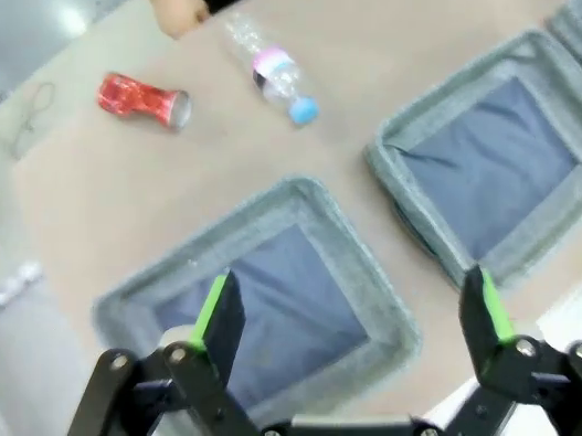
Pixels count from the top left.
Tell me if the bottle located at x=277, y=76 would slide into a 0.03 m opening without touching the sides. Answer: no
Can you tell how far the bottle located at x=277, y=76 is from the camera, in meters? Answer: Estimated at 0.45 m.
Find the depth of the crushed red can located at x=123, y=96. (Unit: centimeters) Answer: Maybe 46 cm.
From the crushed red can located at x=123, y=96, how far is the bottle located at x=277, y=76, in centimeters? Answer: Best guess: 20 cm.
